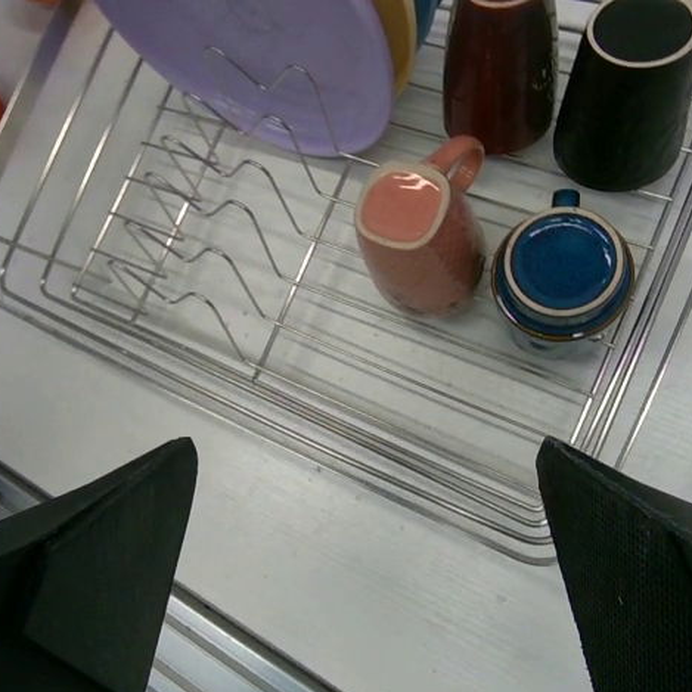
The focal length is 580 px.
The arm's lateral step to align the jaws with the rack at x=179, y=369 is 13.6 cm to the left.
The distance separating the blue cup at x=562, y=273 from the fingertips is 14.7 cm.
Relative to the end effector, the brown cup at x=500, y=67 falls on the right.
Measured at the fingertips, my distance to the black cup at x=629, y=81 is 21.9 cm.
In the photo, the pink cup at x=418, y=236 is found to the right of the gripper.
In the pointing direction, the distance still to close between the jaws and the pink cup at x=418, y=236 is 13.1 cm.
